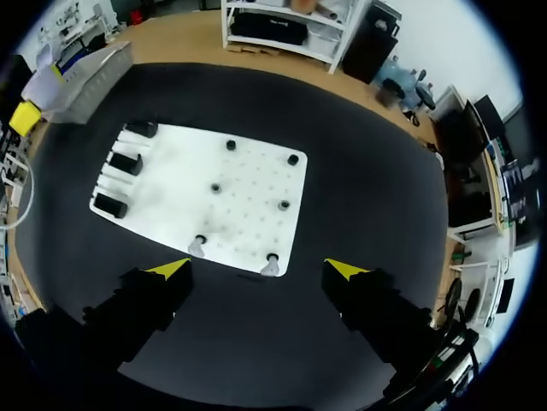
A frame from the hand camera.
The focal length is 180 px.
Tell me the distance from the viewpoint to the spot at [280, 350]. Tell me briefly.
From the viewpoint of this photo, the spot at [280, 350] is 16.8 centimeters away.
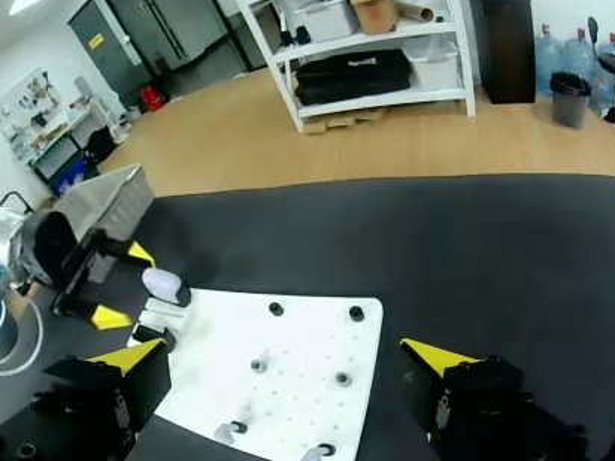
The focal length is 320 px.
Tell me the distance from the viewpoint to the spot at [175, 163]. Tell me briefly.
From the viewpoint of this photo, the spot at [175, 163] is 242.4 centimeters away.
